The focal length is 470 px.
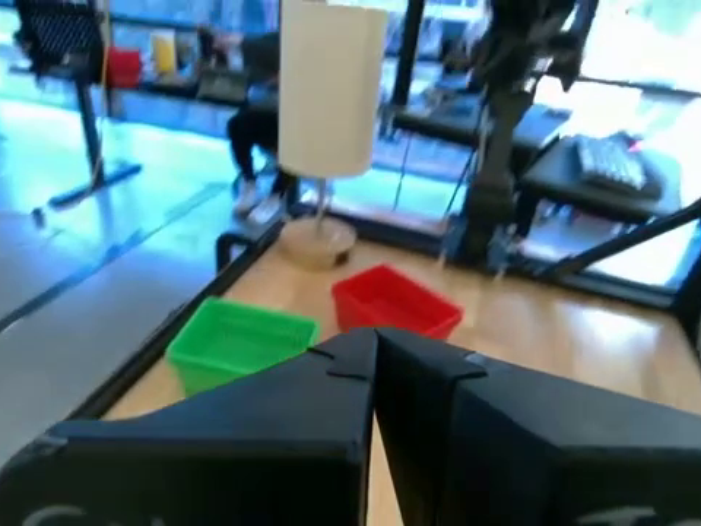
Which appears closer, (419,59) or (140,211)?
(419,59)

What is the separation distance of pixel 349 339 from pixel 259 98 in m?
2.07

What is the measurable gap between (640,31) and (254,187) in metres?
2.20

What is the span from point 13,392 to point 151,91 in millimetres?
1429

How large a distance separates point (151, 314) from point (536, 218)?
1.62 m

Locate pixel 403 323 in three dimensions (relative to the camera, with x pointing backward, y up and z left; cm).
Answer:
(-67.7, -8.6, -7.5)

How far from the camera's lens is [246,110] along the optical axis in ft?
6.65

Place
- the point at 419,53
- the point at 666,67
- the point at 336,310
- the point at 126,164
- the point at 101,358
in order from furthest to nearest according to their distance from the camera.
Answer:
the point at 126,164 > the point at 666,67 > the point at 101,358 > the point at 419,53 > the point at 336,310

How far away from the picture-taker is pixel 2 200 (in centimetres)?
269.7

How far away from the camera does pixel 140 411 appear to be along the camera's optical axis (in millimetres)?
510

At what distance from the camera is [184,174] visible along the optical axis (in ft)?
11.13

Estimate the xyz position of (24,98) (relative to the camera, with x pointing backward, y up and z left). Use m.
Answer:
(-4.075, 1.472, 2.925)

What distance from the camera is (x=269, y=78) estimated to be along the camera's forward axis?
201.5cm

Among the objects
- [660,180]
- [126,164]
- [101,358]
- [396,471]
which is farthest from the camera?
[126,164]

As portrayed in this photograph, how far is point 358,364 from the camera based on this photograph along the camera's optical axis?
0.08 m

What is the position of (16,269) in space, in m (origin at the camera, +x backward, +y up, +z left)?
(-2.189, -0.032, 1.609)

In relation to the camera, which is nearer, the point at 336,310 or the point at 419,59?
the point at 336,310

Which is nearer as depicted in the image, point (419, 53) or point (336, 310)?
point (336, 310)

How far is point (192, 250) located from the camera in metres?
2.50

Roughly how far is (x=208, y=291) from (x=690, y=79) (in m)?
2.87

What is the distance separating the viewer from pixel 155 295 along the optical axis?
2127 mm

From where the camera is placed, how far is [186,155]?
370.5 centimetres

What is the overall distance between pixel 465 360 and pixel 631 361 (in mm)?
749
